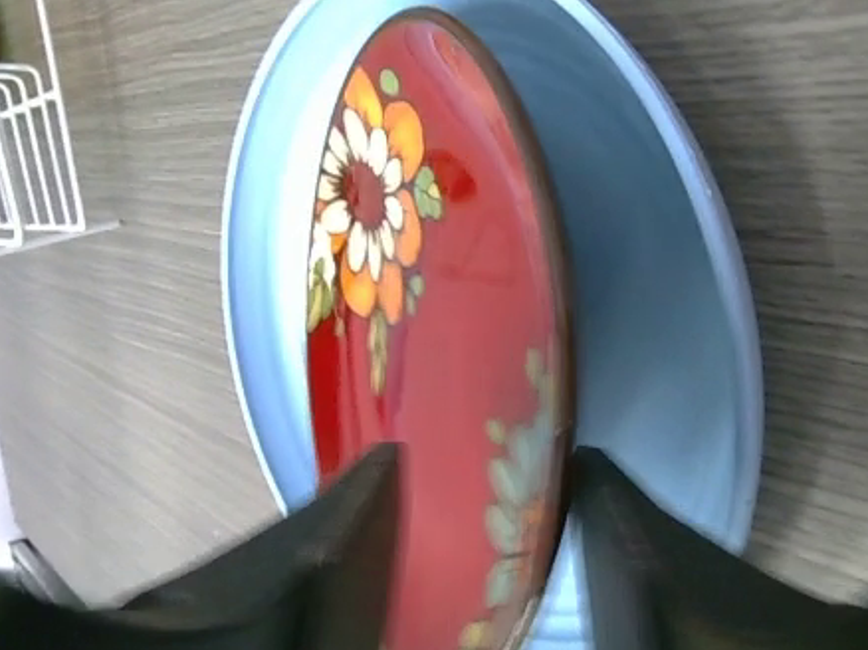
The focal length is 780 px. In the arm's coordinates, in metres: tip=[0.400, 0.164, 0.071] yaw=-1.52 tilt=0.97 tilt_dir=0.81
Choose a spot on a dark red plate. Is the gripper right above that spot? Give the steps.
Dark red plate: pixel (438, 266)
Where the gripper would land: (486, 457)
Offset right in the image ~ -0.014 m
Offset up in the image ~ 0.035 m
Image right, in the arm's axes = (cos(yaw), sin(yaw)) = (cos(-1.52), sin(-1.52)) = (0.051, -0.999)
Image up, in the arm's axes = (-sin(yaw), cos(yaw)) = (0.999, 0.051)
Move = offset right * image right + offset up * image up = -0.014 * (0.051, -0.999) + 0.035 * (0.999, 0.051) = (0.034, 0.016) m
Target = tip + move = (0.400, 0.164) + (0.034, 0.016) = (0.434, 0.180) m
Distance to move = sqrt(0.034**2 + 0.016**2) = 0.038 m
Lined up (within 0.02 m)? 0.038 >= 0.02, so no
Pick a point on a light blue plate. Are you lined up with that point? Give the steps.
Light blue plate: pixel (662, 304)
Where the gripper would land: (486, 457)
Offset right in the image ~ 0.013 m
Offset up in the image ~ 0.026 m
Image right, in the arm's axes = (cos(yaw), sin(yaw)) = (cos(-1.52), sin(-1.52)) = (0.051, -0.999)
Image up, in the arm's axes = (-sin(yaw), cos(yaw)) = (0.999, 0.051)
Move = offset right * image right + offset up * image up = 0.013 * (0.051, -0.999) + 0.026 * (0.999, 0.051) = (0.027, -0.012) m
Target = tip + move = (0.400, 0.164) + (0.027, -0.012) = (0.427, 0.152) m
Distance to move = sqrt(0.027**2 + (-0.012)**2) = 0.030 m
Lined up (within 0.02 m)? 0.030 >= 0.02, so no
